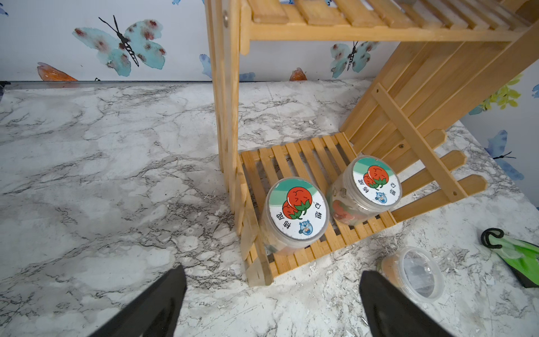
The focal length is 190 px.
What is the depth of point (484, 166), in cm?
51.6
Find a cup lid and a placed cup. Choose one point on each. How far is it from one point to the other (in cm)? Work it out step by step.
Cup lid: at (296, 201), depth ~ 24.0 cm
Placed cup: at (410, 269), depth ~ 27.9 cm
Difference in the image plane ~ 20.1 cm
Depth difference = 27.9 - 24.0 = 3.9 cm
Total distance = sqrt(difference in the image plane**2 + depth difference**2) = sqrt(20.1**2 + 3.9**2) = 20.5 cm
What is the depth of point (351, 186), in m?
0.273
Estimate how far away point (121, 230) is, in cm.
28.1
